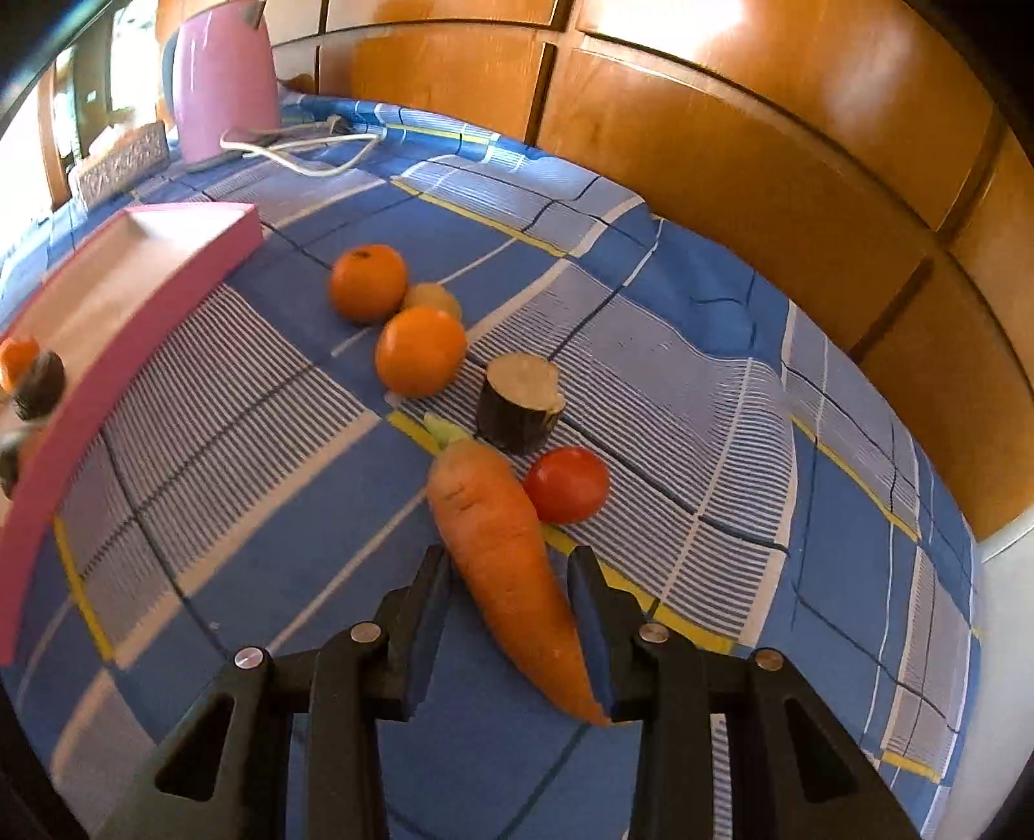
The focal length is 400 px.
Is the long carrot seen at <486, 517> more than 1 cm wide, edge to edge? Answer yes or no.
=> Yes.
